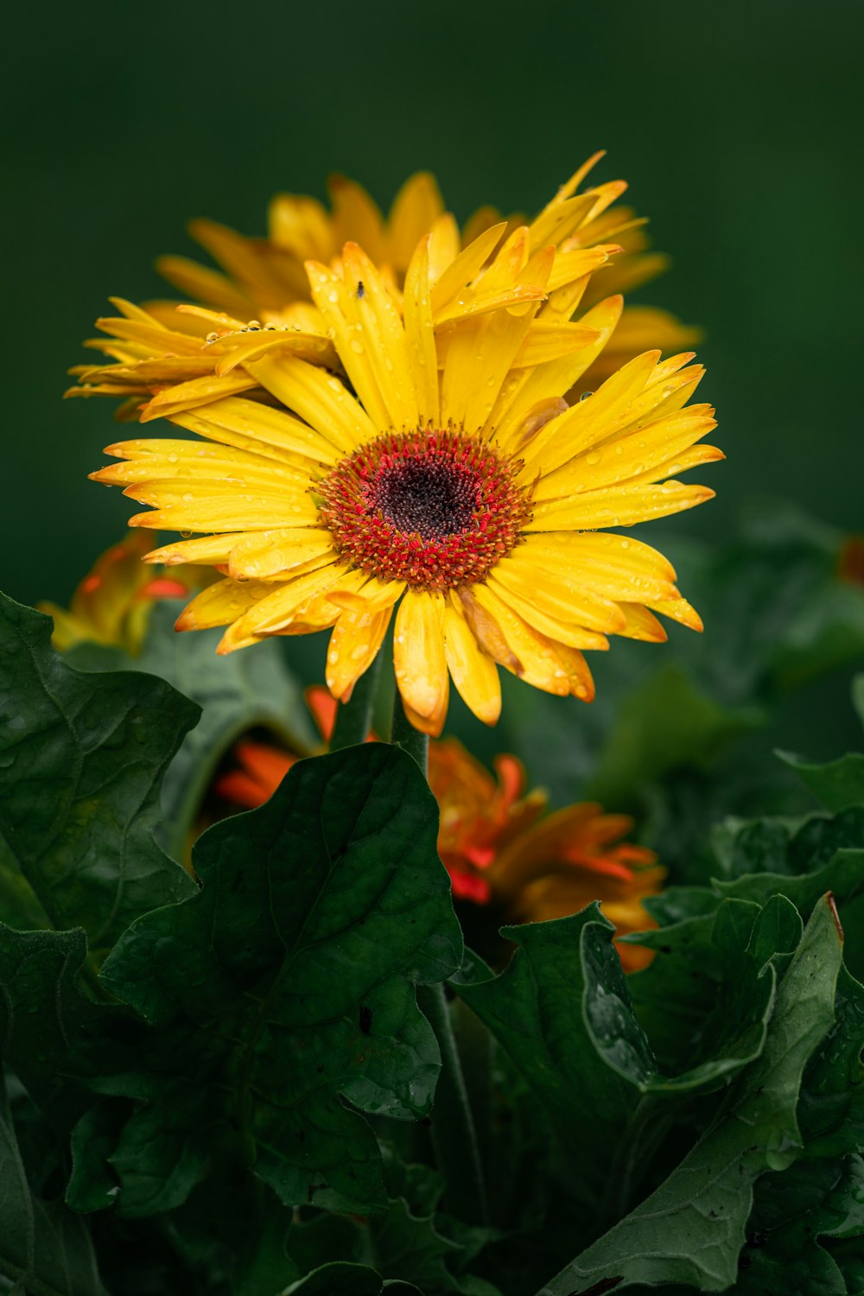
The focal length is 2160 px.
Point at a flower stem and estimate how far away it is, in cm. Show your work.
Pixel: (452, 1077)
Opposite edges: (398, 689), (467, 1221)
Size in pixels = √((467 - 398)² + (1221 - 689)²) = 536 px
True size ≈ 8.2 cm
Depth = focal length × true size / size in pixels = 2160 × 8.2 / 536 = 33.0 cm
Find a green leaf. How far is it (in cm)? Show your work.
Pixel: (290, 989)
Opposite edges: (166, 1207), (391, 748)
Size in pixels = √((391 - 166)² + (1207 - 748)²) = 511 px
True size ≈ 7.3 cm
Depth = focal length × true size / size in pixels = 2160 × 7.3 / 511 = 30.9 cm
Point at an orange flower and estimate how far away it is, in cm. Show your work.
Pixel: (503, 839)
Opposite edges: (243, 741), (654, 893)
Size in pixels = √((654 - 243)² + (893 - 741)²) = 438 px
True size ≈ 7.8 cm
Depth = focal length × true size / size in pixels = 2160 × 7.8 / 438 = 38.5 cm
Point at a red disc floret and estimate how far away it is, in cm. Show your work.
Pixel: (425, 508)
Opposite edges: (321, 505), (529, 511)
Size in pixels = √((529 - 321)² + (511 - 505)²) = 208 px
True size ≈ 3.2 cm
Depth = focal length × true size / size in pixels = 2160 × 3.2 / 208 = 33.2 cm
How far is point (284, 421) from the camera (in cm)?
32.8
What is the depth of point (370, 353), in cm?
32.8
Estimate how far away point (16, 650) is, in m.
0.319
